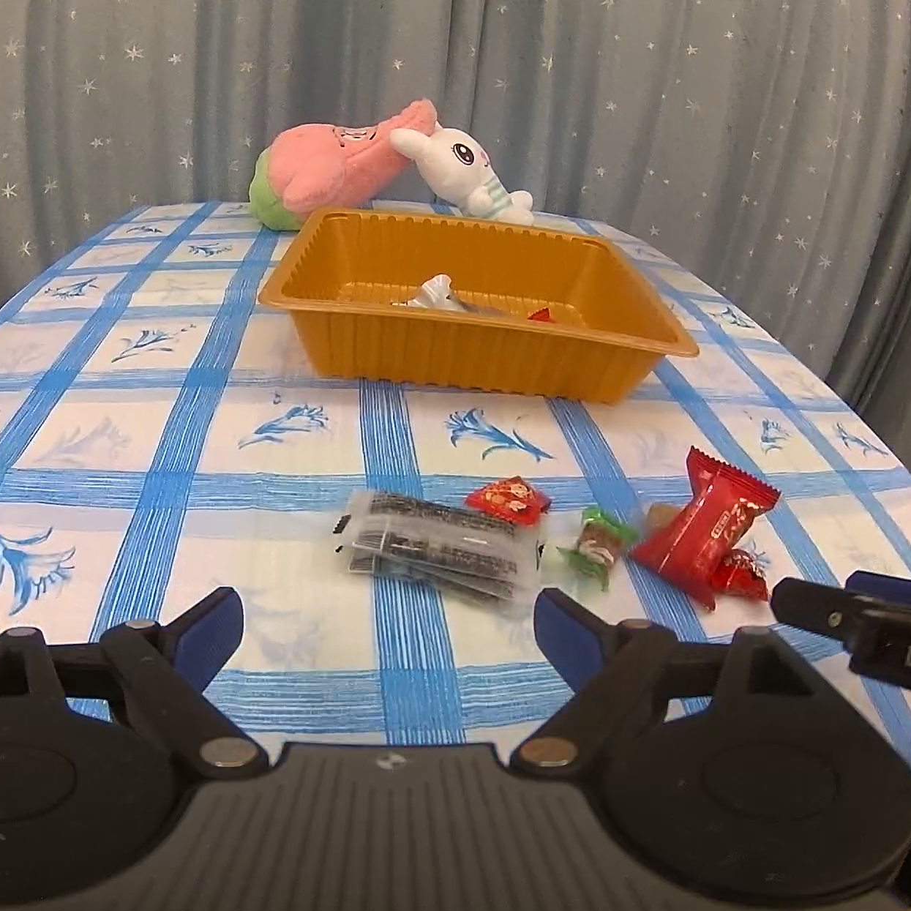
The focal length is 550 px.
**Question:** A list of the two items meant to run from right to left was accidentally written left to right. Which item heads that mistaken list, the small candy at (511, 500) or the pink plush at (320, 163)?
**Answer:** the pink plush

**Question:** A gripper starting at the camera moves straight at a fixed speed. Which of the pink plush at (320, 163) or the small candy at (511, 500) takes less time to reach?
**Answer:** the small candy

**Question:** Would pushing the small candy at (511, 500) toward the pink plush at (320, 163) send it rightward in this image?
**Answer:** no

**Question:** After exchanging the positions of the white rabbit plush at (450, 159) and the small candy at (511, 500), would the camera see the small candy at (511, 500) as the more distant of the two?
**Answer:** yes

